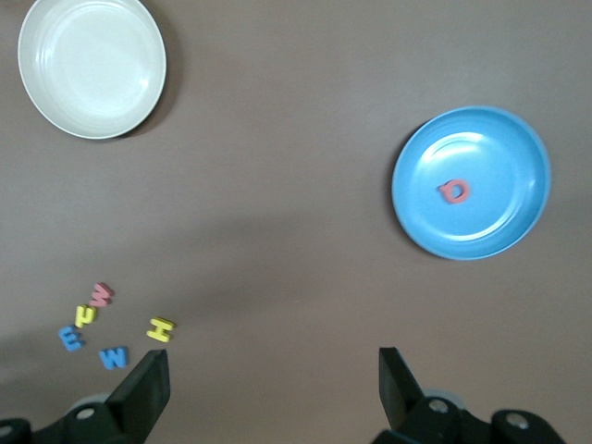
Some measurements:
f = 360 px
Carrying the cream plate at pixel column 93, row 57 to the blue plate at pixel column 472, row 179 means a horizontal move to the right in the frame.
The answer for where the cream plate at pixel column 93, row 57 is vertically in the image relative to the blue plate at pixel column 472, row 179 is up.
